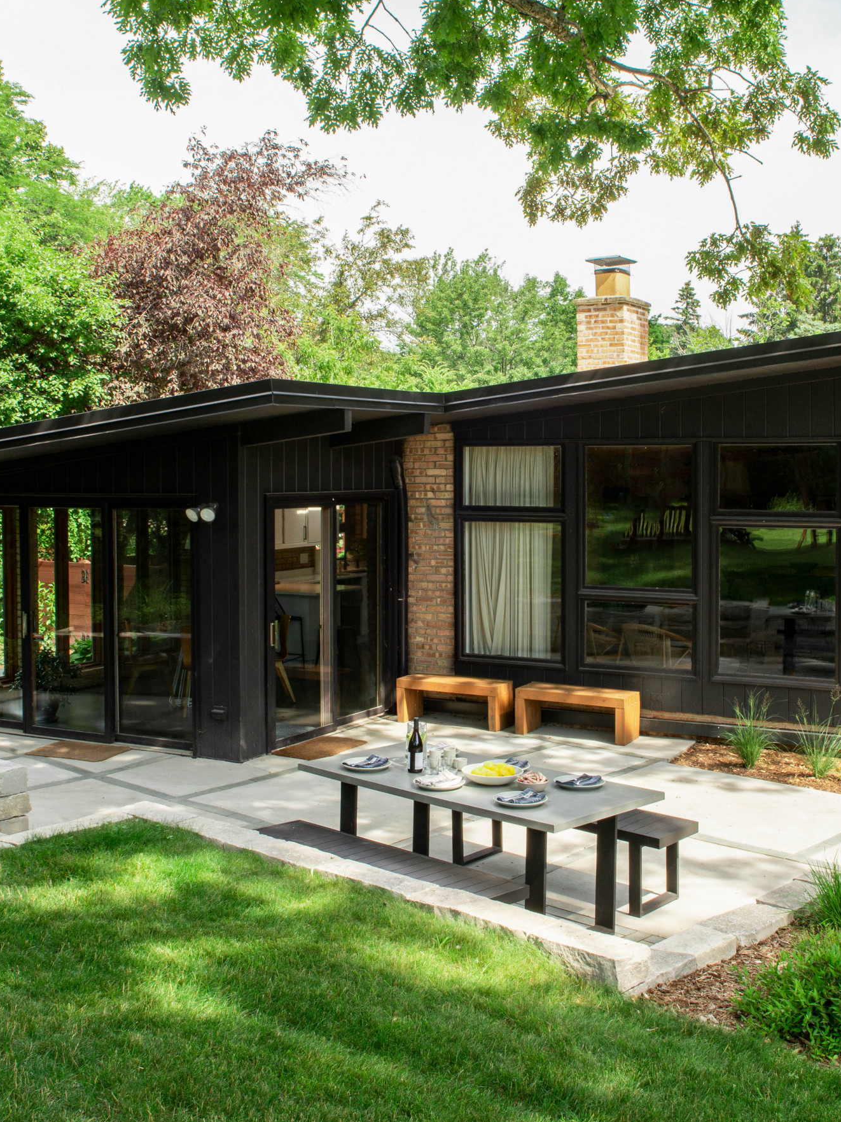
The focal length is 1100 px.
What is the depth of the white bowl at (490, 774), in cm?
519.9
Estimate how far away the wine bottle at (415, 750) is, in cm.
552.3
